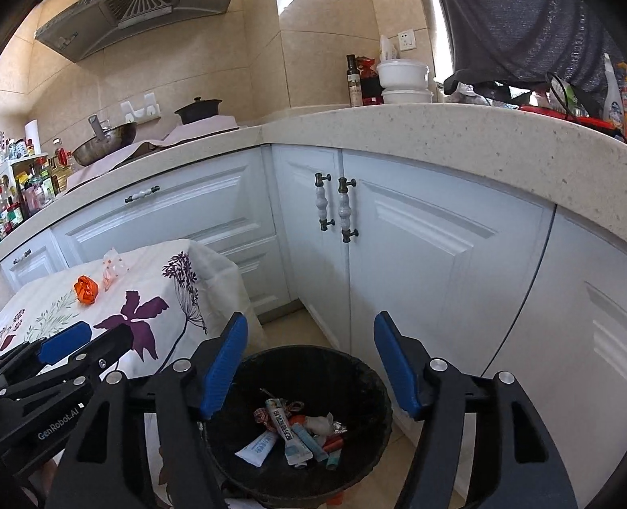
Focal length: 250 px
What's the distance from my viewpoint to the spot at pixel x=124, y=222? -> 590 mm.
What's the distance to the spot at pixel x=413, y=324 from the camera position? -> 362 mm.
What's the range from the camera to the spot at pixel x=199, y=137? -> 624 mm.
how far is it the spot at pixel x=235, y=338 to the spot at pixel x=199, y=137 -> 721 mm.
Looking at this photo, what's the depth of the spot at pixel x=221, y=361? -> 79 mm.
Camera-to-spot at pixel x=450, y=180 range? -> 222 mm.
Check whether the spot at pixel x=235, y=338 lies at a greater depth than the spot at pixel x=221, y=137. -> No.
